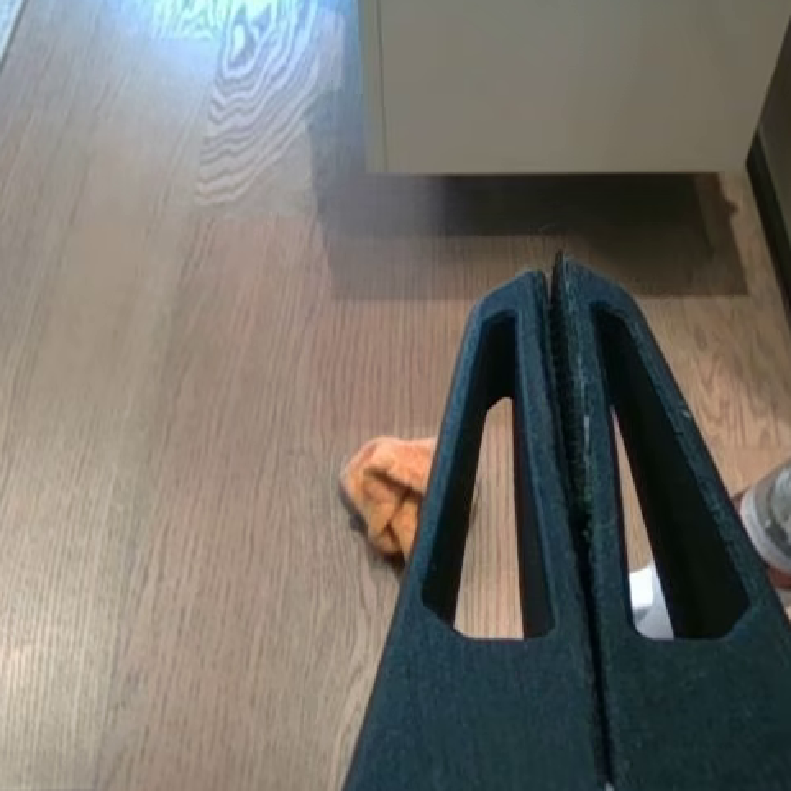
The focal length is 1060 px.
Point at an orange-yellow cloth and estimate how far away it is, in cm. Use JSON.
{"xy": [386, 471], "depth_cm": 88.3}
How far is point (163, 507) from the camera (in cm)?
94.0
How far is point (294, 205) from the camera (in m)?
1.175
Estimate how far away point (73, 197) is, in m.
1.170
